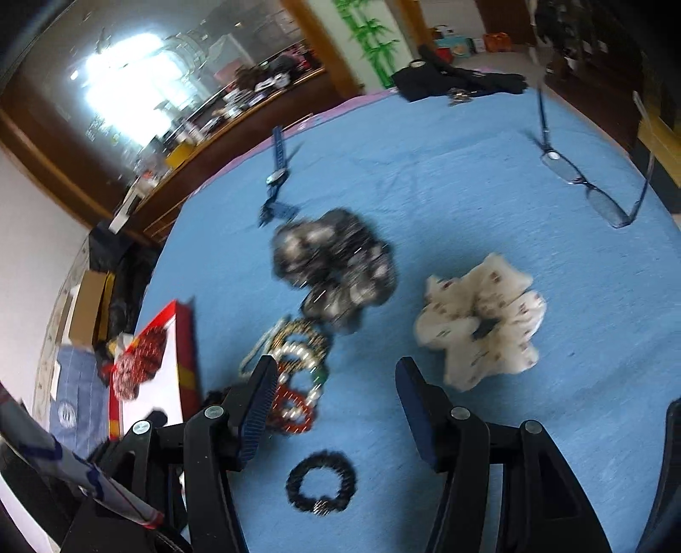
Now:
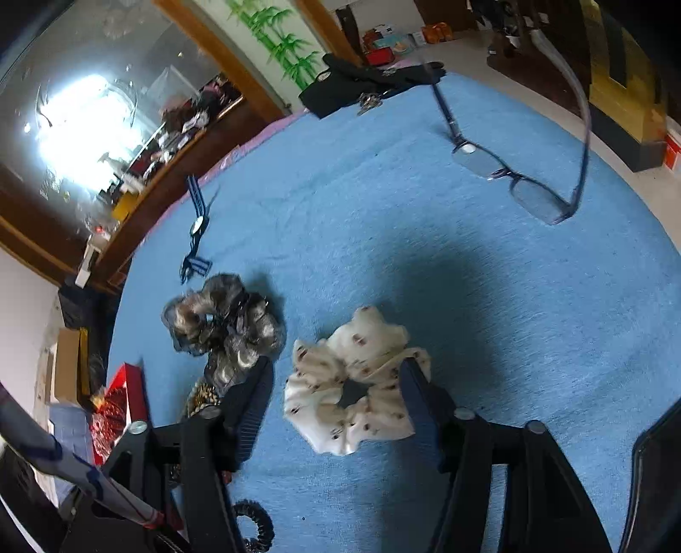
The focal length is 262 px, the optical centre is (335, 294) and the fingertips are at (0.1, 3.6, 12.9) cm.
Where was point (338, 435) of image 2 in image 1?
[476, 362]
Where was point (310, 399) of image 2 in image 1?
[453, 324]
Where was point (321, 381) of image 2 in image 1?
[461, 311]
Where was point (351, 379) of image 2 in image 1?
[486, 312]
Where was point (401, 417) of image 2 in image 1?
[524, 349]
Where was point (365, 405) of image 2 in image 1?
[493, 338]
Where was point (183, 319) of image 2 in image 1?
[297, 244]
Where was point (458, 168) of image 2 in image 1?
[545, 169]
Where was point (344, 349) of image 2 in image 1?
[480, 284]
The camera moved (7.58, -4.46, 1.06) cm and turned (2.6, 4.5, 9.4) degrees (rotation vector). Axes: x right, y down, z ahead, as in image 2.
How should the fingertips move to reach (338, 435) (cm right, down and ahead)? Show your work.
Match in image 1: (476, 362)
Lens distortion: too large to triangulate
Estimated depth ≈ 13.1 cm
Right of the camera ≈ 0.2 cm
Down from the camera ≈ 7.9 cm
From the fingertips = (right, down, depth) - fingertips = (0.2, 7.9, 13.1) - (0.1, 3.6, 12.9) = (0.1, 4.3, 0.2) cm
Between the fingers? no
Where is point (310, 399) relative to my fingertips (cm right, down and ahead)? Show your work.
Match in image 1: (453, 324)
Lens distortion: too large to triangulate
Estimated depth ≈ 13.8 cm
Right of the camera ≈ -1.4 cm
Down from the camera ≈ 5.9 cm
From the fingertips = (right, down, depth) - fingertips = (-1.4, 5.9, 13.8) - (0.1, 3.6, 12.9) = (-1.5, 2.3, 0.9) cm
Between the fingers? no
